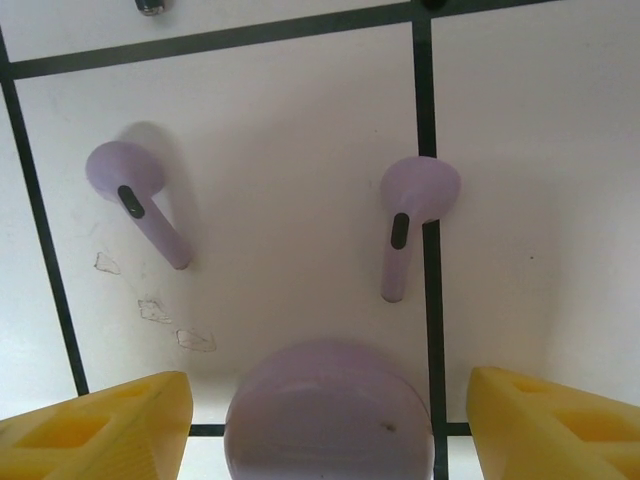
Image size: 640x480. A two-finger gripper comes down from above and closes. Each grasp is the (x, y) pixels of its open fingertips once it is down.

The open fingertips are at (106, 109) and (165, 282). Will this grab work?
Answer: No

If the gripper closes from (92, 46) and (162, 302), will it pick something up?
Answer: No

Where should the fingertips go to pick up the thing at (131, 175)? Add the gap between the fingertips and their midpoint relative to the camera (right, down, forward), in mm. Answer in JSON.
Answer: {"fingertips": [[79, 229], [203, 179]], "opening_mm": 36, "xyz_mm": [-44, -9, 95]}

